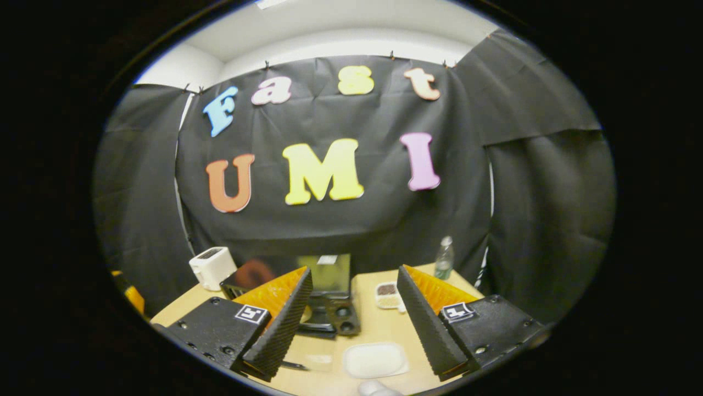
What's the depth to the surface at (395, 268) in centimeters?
79.8
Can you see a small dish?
yep
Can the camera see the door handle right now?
nope
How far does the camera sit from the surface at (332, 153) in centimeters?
79.1
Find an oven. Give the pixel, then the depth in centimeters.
(330, 297), 31.2 centimeters
